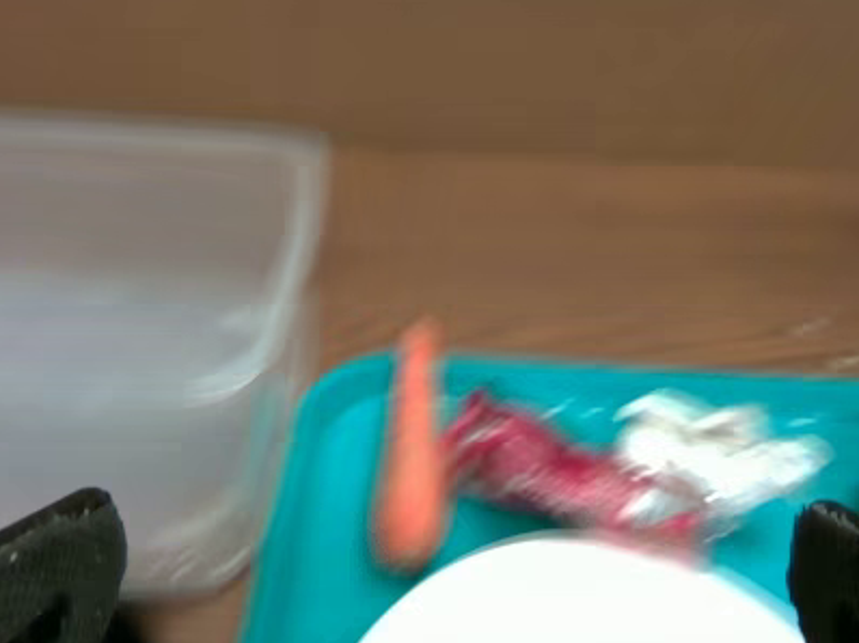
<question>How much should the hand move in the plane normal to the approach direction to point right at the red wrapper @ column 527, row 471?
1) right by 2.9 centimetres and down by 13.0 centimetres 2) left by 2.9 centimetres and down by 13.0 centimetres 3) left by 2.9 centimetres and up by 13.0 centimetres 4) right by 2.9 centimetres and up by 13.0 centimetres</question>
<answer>1</answer>
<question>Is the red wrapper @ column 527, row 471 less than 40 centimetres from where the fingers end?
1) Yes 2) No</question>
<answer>1</answer>
